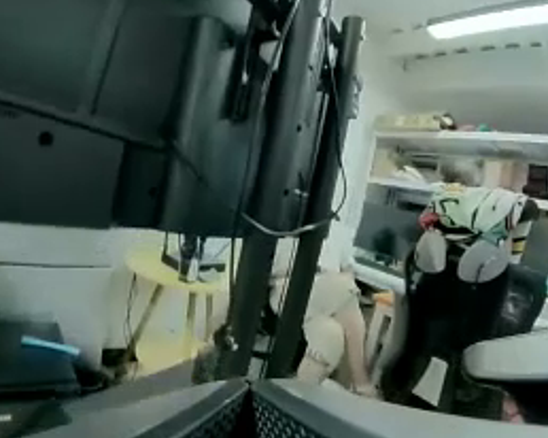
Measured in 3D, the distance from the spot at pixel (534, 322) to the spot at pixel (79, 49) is 124 cm.
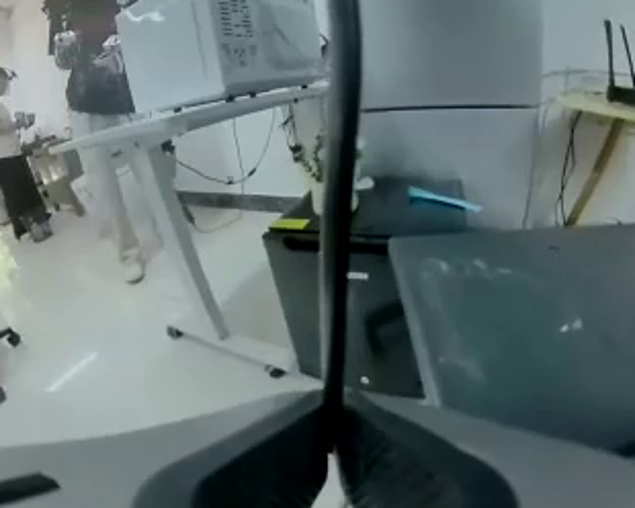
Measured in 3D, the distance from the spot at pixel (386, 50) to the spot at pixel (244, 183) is 144 cm.
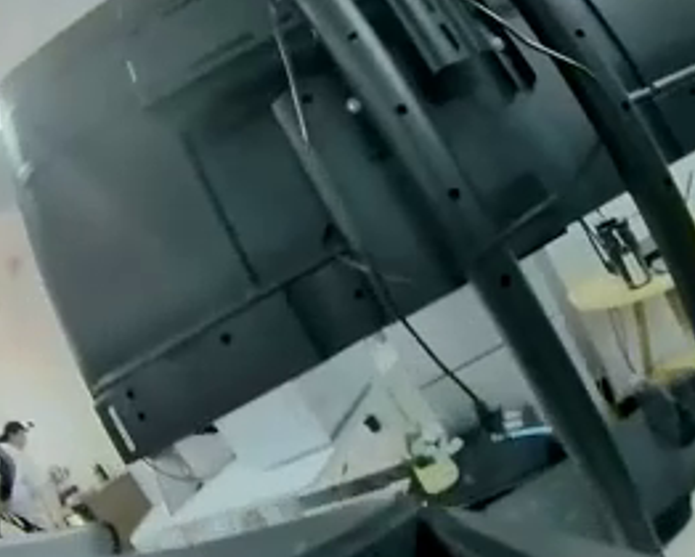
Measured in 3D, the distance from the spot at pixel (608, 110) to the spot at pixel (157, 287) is 57 cm.
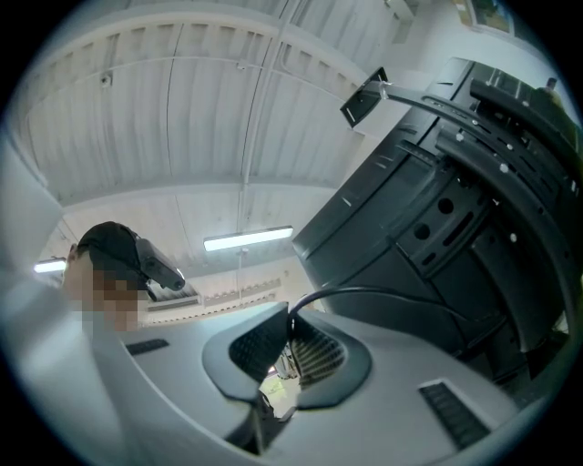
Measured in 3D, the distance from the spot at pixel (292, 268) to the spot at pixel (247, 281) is 134 cm.
